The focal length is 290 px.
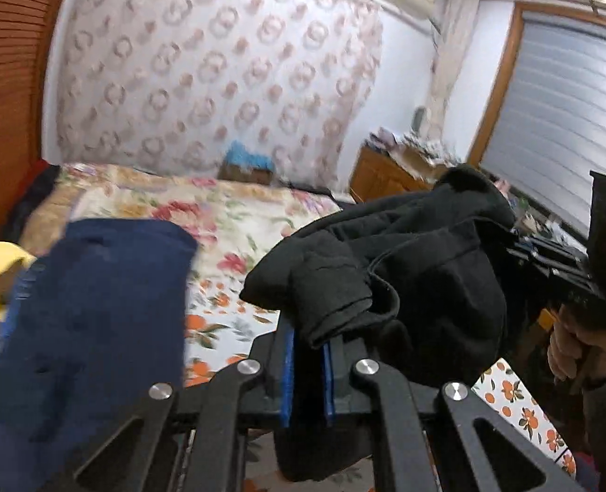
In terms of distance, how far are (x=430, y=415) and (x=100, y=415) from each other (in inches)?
6.87

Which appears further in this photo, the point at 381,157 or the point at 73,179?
the point at 381,157

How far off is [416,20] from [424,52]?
0.304 m

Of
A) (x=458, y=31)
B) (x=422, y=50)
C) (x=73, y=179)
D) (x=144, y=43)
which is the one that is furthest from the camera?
(x=422, y=50)

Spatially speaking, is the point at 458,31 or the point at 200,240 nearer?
the point at 200,240

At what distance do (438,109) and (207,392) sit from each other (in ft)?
7.621

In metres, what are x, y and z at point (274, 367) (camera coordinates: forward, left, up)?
(0.079, 0.008, -0.035)

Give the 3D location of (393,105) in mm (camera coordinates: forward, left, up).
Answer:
(2113, -750, 1166)

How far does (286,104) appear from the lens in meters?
1.862

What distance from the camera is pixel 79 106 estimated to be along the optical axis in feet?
4.296

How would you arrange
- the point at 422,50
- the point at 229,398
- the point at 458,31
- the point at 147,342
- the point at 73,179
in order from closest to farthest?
the point at 229,398 < the point at 147,342 < the point at 73,179 < the point at 458,31 < the point at 422,50

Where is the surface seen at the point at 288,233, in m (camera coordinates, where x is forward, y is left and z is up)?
(1.151, 0.057, 0.048)

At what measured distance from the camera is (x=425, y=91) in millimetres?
2094

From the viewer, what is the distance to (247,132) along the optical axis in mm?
1889

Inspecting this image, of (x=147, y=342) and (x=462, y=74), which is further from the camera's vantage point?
(x=462, y=74)

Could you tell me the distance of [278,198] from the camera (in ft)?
4.502

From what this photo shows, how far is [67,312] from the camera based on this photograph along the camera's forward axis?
151 millimetres

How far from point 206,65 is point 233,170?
2.415 feet

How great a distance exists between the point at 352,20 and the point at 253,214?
1632 millimetres

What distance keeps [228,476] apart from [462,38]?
2494mm

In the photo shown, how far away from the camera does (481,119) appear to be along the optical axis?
5.319ft

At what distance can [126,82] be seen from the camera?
1370 mm

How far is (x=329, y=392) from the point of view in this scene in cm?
7.2
